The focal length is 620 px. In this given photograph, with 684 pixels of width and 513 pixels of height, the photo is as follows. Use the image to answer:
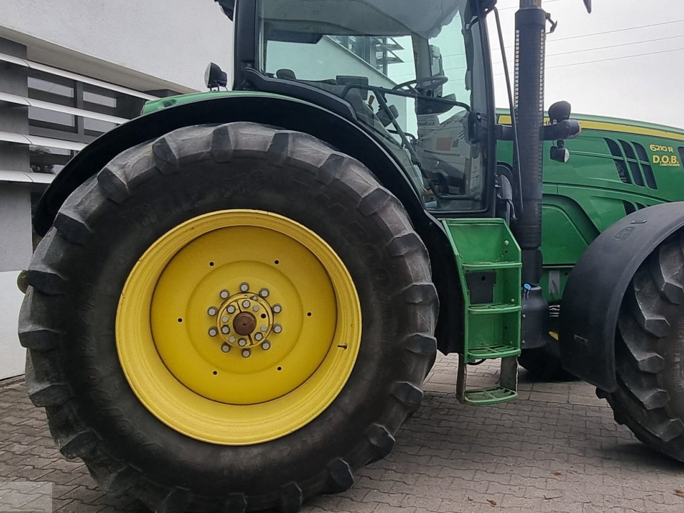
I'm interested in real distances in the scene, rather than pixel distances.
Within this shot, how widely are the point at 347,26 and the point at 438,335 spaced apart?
5.06 feet

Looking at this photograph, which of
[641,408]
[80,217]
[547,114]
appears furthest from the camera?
[547,114]

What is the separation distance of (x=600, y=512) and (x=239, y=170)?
6.54ft

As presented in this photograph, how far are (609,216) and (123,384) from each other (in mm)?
2835

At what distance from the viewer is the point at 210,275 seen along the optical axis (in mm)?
2622

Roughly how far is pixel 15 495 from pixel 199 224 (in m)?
1.47

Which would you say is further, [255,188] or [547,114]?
[547,114]

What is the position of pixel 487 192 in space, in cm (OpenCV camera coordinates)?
(75, -33, 309)

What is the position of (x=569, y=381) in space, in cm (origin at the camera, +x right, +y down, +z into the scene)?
(171, 94, 452)

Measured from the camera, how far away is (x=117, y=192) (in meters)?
2.37

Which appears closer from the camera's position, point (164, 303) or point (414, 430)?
point (164, 303)

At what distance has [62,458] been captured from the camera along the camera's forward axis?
3.26m

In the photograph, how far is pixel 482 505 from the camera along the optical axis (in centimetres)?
256

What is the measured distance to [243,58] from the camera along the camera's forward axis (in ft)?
9.55

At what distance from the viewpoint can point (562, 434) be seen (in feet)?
11.2

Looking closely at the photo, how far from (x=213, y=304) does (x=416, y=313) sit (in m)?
0.84

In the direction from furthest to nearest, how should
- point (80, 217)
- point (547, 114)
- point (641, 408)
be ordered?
point (547, 114) > point (641, 408) > point (80, 217)

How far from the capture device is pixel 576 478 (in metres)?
2.79

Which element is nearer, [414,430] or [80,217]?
[80,217]

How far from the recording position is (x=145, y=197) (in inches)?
94.8

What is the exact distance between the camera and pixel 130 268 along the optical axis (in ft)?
8.00

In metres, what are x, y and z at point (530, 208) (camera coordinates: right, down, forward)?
(0.98, -0.25, 3.11)

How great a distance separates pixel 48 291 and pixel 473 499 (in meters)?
1.87
